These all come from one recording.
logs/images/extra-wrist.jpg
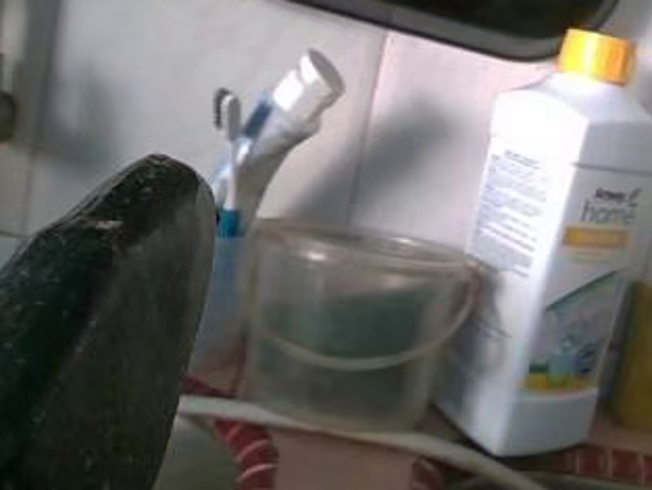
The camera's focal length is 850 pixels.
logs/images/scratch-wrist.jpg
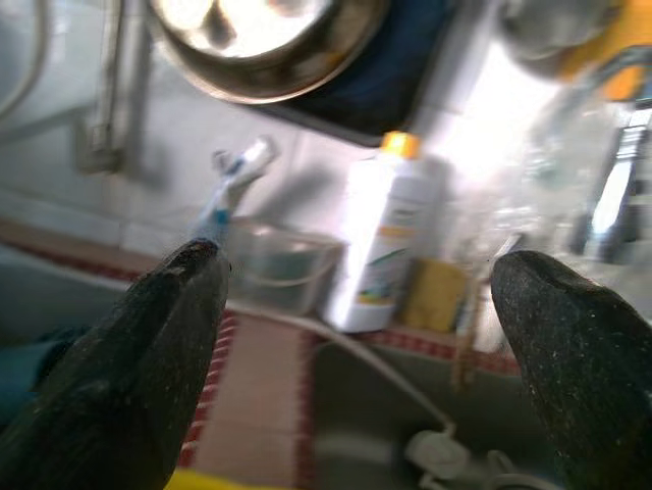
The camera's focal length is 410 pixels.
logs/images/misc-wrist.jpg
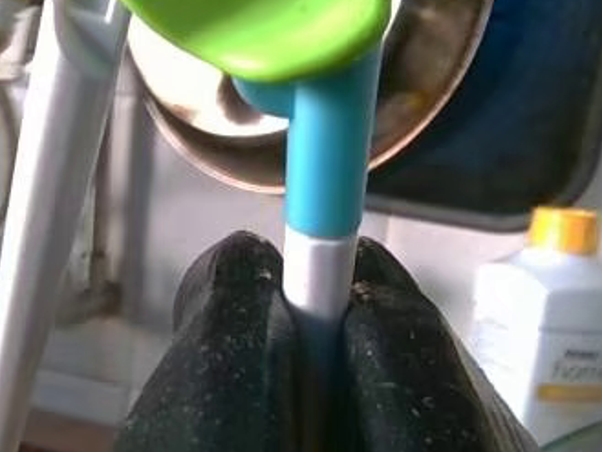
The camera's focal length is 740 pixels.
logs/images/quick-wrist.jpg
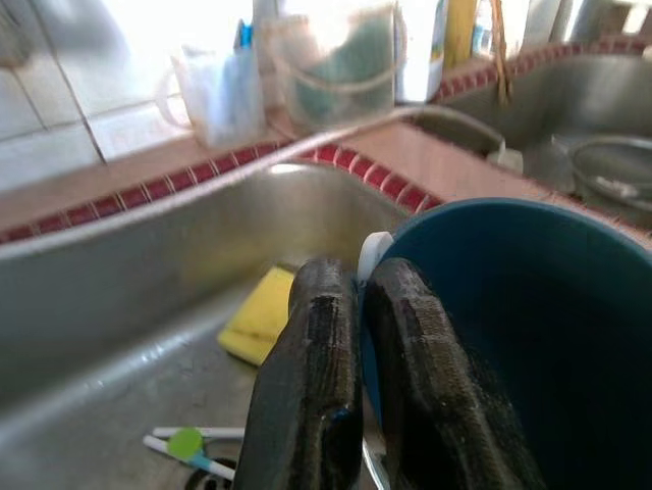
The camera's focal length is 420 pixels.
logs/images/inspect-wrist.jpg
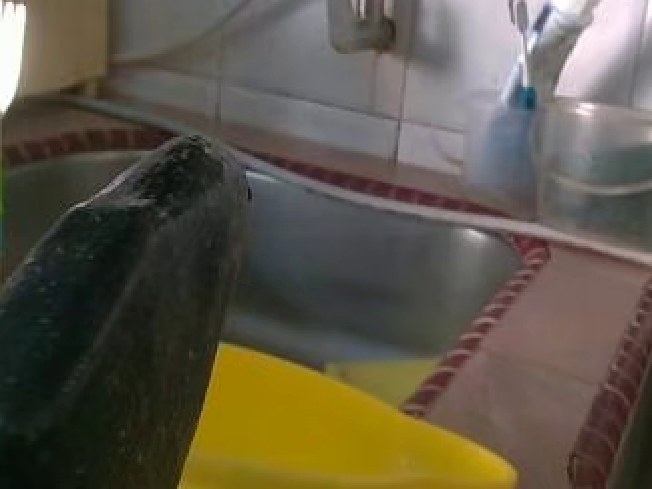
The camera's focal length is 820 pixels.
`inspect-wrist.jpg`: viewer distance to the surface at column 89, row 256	2.8 inches.
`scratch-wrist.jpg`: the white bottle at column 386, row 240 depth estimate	17.6 inches.
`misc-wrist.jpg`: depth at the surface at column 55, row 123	2.8 inches.
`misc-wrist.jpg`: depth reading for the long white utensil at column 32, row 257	3.1 inches.
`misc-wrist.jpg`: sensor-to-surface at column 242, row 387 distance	2.6 inches.
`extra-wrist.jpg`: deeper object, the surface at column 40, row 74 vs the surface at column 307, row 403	The surface at column 40, row 74.
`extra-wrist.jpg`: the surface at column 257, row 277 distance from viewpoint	17.3 inches.
